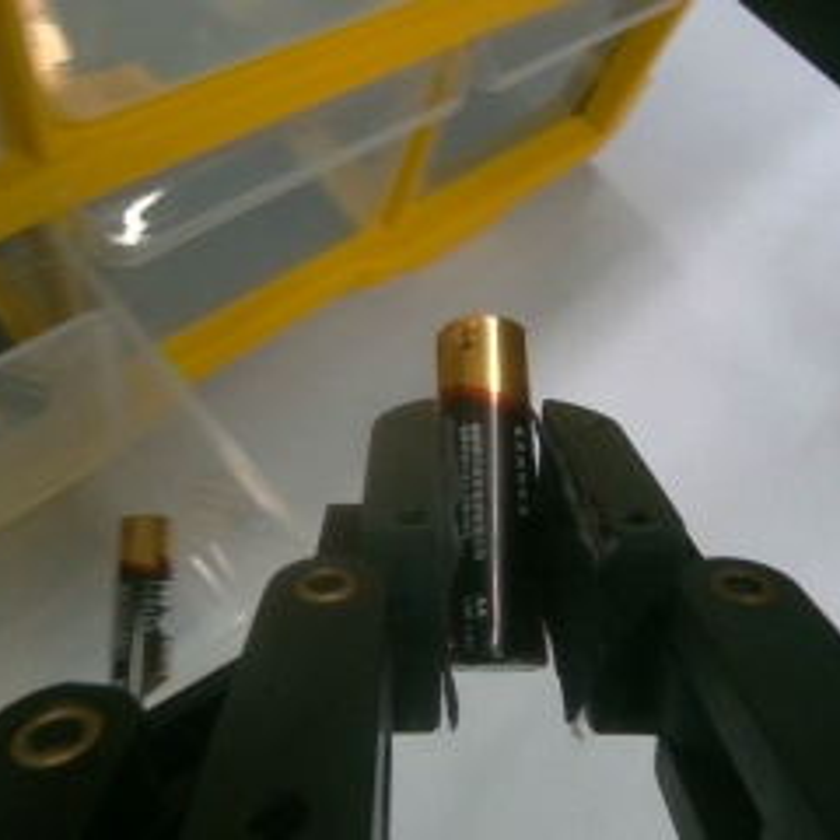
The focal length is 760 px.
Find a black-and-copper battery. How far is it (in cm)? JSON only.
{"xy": [488, 509], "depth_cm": 9.1}
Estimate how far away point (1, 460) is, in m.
0.178
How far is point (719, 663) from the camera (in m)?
0.060
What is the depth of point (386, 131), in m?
0.201
